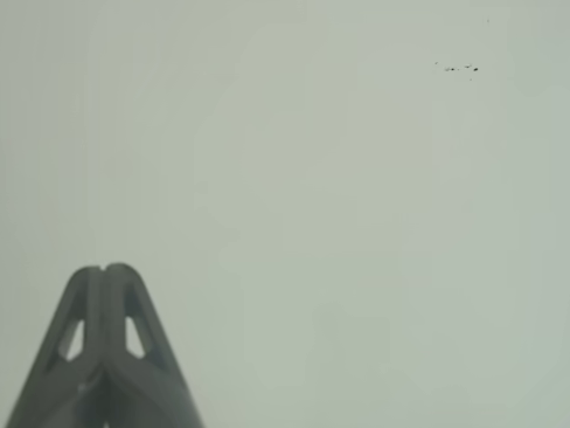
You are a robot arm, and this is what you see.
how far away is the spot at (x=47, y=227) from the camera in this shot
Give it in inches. 25
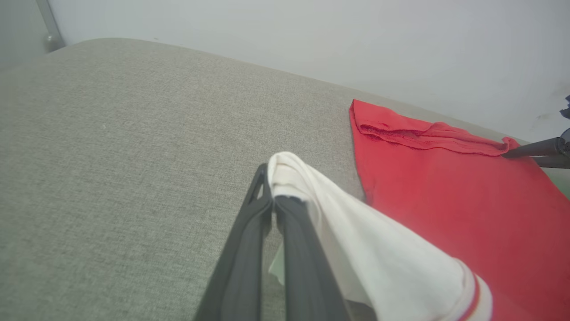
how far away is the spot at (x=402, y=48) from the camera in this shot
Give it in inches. 20
